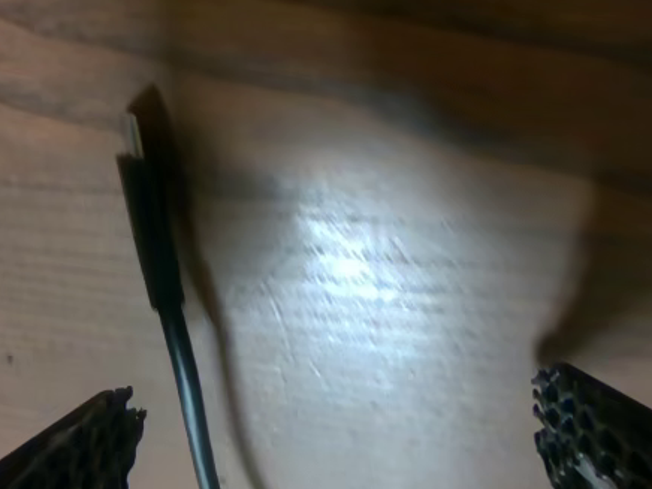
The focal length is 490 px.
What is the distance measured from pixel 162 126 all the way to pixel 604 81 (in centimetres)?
7.2

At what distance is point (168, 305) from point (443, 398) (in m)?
0.064

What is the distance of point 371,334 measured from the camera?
104 mm

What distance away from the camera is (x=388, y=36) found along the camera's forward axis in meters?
0.073

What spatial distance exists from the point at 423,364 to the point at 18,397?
114 mm

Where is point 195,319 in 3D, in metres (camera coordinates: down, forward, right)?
(0.017, 0.109, -0.030)

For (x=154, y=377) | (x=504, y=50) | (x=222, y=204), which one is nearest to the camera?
(x=504, y=50)

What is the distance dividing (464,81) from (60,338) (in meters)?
0.110

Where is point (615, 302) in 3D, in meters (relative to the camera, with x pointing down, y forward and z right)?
(0.011, 0.091, 0.054)

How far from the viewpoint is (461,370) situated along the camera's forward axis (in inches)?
4.16

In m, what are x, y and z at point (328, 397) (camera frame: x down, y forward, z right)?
(0.036, 0.116, 0.001)

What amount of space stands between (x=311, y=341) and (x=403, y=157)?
0.047 meters

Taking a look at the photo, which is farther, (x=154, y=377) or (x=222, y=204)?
(x=154, y=377)

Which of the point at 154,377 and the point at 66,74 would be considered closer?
the point at 66,74

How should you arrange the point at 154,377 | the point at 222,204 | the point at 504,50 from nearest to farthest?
1. the point at 504,50
2. the point at 222,204
3. the point at 154,377

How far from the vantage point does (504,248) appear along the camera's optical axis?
89 mm

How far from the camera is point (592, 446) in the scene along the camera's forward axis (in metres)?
0.076

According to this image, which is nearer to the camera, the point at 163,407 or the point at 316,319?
the point at 316,319

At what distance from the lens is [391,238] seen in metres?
0.091

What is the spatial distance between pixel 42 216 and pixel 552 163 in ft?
0.325

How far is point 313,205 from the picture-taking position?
0.090 metres

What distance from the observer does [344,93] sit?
3.08 inches

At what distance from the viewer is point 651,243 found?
8.4 cm
